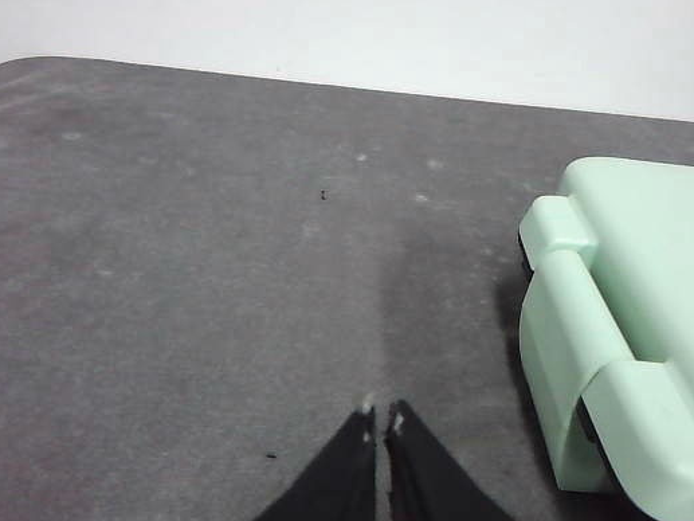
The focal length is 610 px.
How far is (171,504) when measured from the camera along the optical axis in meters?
0.231

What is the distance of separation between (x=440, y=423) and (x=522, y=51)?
20.23 inches

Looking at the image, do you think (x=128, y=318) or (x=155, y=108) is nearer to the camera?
(x=128, y=318)

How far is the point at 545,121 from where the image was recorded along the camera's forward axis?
648 millimetres

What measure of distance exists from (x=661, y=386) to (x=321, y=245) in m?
0.241

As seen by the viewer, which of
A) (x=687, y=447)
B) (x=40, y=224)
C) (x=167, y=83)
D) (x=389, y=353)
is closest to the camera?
(x=687, y=447)

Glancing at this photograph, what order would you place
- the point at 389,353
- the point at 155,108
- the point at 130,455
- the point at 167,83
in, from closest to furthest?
1. the point at 130,455
2. the point at 389,353
3. the point at 155,108
4. the point at 167,83

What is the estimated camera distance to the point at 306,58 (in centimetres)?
67.4

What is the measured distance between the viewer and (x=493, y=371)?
30.5 cm

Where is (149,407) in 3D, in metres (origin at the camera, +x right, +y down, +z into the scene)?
(-0.085, 0.064, 0.270)

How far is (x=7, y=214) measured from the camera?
1.305 feet

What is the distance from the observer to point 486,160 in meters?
0.541

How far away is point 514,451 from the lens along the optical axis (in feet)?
0.858

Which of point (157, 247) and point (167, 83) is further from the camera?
point (167, 83)

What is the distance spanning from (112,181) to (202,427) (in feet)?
0.805

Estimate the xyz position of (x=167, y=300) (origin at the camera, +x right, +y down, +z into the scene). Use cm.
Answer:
(-9.7, 2.2, 33.5)

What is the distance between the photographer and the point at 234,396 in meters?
0.279

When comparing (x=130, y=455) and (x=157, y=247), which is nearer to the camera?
(x=130, y=455)

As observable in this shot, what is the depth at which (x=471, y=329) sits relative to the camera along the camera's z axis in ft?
1.093

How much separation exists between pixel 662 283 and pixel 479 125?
420mm

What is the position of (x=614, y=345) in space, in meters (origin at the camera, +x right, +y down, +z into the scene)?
(0.096, 0.031, 0.214)

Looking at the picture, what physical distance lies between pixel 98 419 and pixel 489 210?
0.308 meters

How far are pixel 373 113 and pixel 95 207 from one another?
30.8 cm
